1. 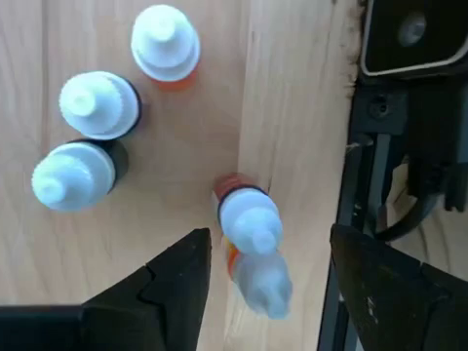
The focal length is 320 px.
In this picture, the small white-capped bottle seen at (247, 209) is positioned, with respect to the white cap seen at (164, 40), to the right.
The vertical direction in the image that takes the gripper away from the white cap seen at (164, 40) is down.
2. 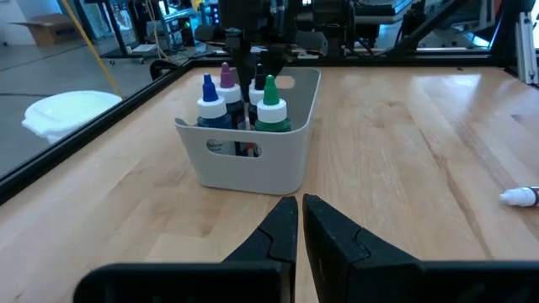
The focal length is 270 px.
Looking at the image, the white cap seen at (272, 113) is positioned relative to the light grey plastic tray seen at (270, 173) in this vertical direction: up.
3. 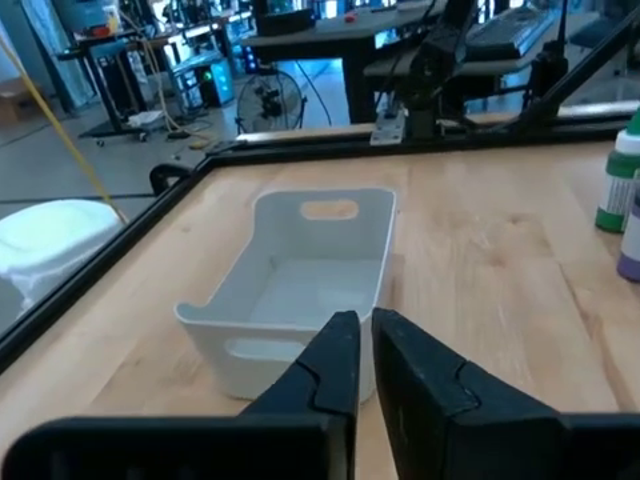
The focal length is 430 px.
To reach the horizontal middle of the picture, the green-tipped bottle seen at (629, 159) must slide left.
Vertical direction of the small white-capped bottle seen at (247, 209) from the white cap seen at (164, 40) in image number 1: down
